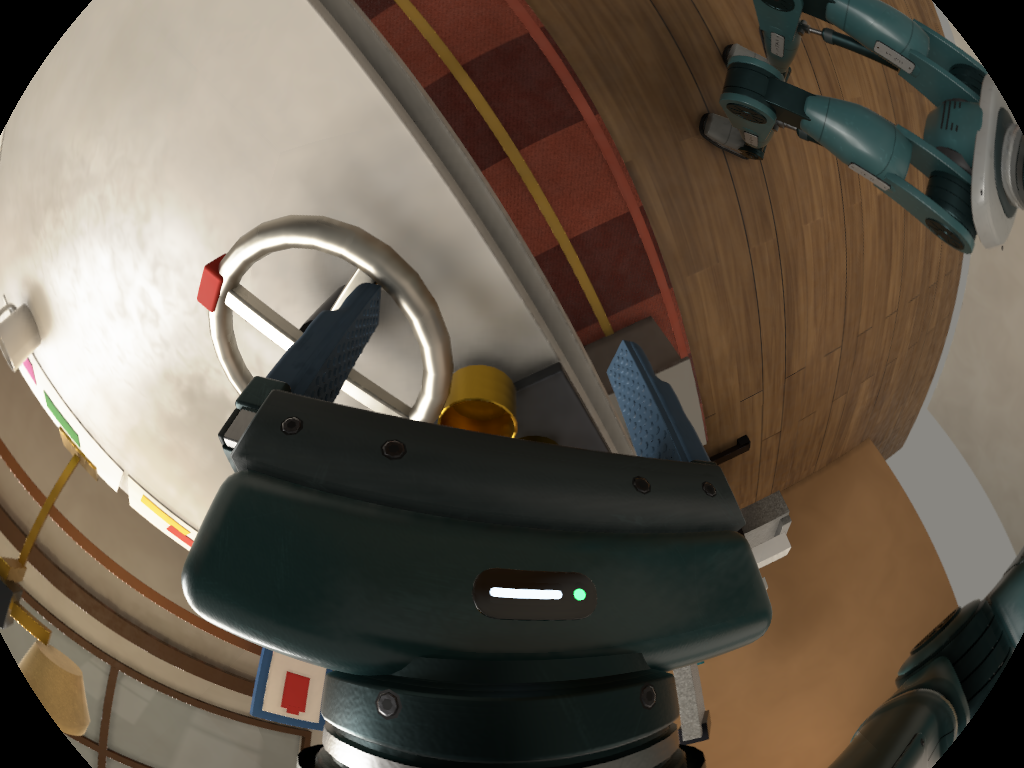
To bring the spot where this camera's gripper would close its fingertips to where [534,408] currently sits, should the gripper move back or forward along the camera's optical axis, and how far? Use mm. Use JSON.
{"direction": "forward", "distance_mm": 104}

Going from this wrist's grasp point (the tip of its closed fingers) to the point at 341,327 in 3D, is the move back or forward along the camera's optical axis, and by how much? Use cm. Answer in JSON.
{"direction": "back", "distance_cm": 4.6}

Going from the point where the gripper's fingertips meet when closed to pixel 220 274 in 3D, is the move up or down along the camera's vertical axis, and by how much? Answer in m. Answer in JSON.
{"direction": "up", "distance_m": 0.031}

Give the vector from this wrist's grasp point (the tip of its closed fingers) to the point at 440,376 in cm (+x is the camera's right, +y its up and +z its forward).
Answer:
(-3.1, -2.1, 1.5)

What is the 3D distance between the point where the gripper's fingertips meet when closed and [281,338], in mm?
117

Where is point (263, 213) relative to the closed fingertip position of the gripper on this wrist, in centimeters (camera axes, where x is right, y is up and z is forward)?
(-16.1, 8.9, 1.5)

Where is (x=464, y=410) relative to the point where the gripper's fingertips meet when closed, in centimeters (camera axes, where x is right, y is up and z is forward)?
(-3.1, -4.4, 10.2)

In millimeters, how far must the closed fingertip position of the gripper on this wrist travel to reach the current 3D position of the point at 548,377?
93

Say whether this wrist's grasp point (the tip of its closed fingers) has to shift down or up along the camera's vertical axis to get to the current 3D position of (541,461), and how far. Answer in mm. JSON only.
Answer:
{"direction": "down", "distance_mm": 39}

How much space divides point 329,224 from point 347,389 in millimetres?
90

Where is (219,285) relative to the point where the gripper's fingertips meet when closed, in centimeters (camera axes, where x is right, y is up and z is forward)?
(-14.5, 2.6, -2.6)

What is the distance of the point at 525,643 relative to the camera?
0.037 meters

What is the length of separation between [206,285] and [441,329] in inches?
5.24

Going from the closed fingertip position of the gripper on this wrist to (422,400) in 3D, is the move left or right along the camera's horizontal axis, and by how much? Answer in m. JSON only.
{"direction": "left", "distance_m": 0.043}

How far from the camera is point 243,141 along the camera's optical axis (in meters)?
0.132

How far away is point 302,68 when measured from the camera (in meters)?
0.111

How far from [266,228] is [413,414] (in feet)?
0.408

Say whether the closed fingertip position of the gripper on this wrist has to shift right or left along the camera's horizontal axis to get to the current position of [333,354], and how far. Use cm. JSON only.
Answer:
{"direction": "left", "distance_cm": 5.1}

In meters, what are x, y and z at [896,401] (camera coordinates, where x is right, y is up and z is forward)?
(2.802, -0.128, 1.350)

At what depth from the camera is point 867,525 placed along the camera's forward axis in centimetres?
123.7
